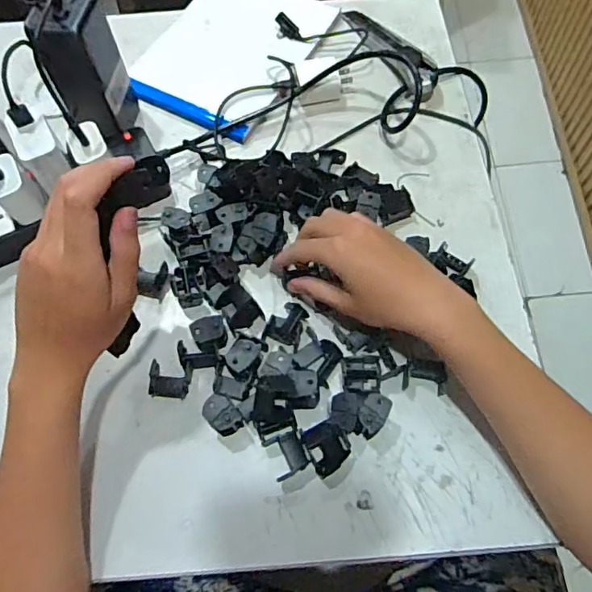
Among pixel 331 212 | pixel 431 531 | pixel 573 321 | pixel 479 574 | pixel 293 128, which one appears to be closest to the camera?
pixel 431 531

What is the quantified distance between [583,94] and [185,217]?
1.444 m

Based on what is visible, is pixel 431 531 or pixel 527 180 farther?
pixel 527 180

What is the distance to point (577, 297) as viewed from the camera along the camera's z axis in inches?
53.35

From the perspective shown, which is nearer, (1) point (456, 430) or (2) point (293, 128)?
(1) point (456, 430)

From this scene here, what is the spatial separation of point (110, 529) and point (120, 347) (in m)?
0.135

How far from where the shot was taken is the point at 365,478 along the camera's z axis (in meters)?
0.403

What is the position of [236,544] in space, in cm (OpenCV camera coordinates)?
(-4.3, 18.1, 38.3)

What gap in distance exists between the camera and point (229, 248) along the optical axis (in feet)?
1.522

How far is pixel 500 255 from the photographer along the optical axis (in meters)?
0.482

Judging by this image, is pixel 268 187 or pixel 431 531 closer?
pixel 431 531

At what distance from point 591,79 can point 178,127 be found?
1362 millimetres

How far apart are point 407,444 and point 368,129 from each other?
0.325 m

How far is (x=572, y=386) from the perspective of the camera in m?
1.325

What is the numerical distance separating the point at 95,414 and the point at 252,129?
0.319 m

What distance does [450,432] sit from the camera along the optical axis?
0.416 meters

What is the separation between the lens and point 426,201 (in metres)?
0.515

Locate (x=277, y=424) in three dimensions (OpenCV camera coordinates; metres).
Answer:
(-0.014, 0.101, 0.413)

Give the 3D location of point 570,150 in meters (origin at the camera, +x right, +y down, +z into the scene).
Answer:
(0.811, -0.430, 1.555)

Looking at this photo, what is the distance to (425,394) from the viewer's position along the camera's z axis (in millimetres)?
430

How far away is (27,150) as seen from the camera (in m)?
0.408

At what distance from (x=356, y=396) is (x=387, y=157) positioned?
26.1cm

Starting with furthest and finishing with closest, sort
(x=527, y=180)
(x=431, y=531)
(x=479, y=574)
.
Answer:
(x=527, y=180) > (x=479, y=574) > (x=431, y=531)
